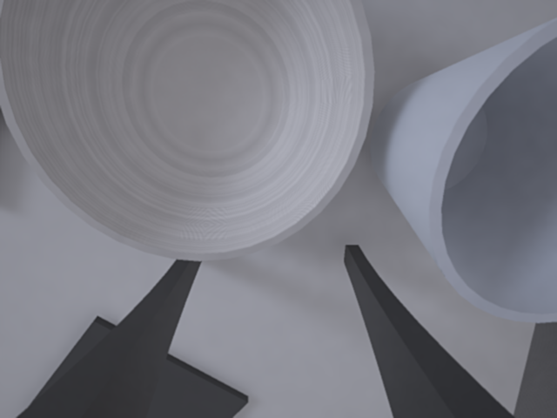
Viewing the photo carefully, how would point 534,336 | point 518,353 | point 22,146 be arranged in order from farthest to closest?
1. point 534,336
2. point 518,353
3. point 22,146

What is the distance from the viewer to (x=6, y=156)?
0.137 m

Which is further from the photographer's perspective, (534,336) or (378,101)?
(534,336)

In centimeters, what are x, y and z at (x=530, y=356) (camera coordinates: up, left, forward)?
(-67.9, -116.0, 142.0)

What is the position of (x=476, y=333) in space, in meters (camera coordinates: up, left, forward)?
(-0.076, -0.121, 0.189)

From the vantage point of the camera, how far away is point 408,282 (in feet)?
0.566

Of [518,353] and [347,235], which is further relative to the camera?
[518,353]

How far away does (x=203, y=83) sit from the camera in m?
0.128

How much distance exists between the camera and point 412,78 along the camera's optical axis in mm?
136

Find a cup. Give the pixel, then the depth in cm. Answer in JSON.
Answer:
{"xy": [483, 173], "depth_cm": 14.1}

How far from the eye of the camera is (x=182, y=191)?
0.135m

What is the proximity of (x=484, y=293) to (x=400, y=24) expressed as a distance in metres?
0.108

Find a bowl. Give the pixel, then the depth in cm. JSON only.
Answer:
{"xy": [189, 114], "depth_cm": 13.2}

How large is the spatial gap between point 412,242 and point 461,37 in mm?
97

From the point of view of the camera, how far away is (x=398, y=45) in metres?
0.131

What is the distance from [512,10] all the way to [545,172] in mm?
70

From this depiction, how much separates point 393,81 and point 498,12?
49 mm

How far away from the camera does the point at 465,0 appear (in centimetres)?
12.6

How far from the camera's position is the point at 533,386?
1.489 m
